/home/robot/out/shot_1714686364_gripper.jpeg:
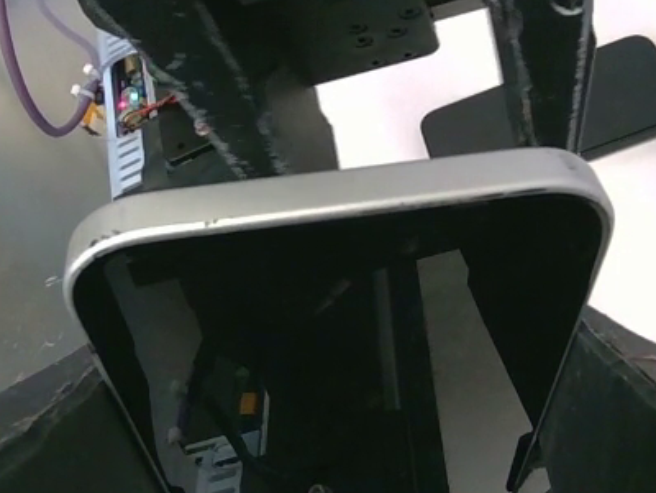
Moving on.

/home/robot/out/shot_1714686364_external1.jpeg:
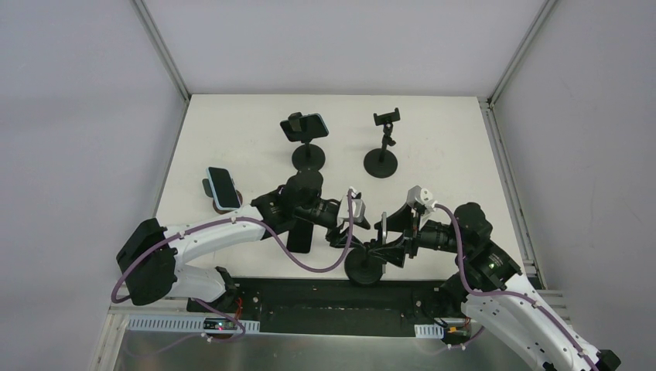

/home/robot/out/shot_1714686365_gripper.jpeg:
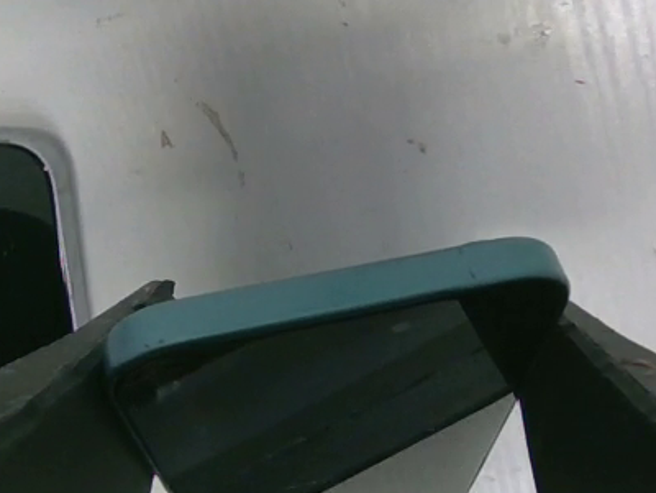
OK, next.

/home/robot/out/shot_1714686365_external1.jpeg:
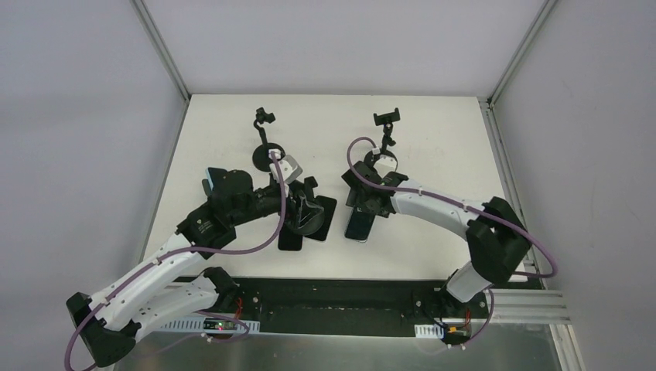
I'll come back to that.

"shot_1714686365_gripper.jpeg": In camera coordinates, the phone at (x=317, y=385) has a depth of 11.7 centimetres.
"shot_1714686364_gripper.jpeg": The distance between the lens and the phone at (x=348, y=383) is 11.7 centimetres.
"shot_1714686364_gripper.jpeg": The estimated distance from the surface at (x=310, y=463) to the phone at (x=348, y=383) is 2.4 centimetres.
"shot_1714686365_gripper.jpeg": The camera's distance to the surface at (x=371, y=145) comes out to 19.8 centimetres.
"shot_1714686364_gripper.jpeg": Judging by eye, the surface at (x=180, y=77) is 15.6 centimetres from the camera.
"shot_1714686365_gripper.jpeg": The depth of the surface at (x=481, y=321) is 11.4 centimetres.
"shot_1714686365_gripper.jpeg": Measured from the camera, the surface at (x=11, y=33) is 20.5 centimetres away.
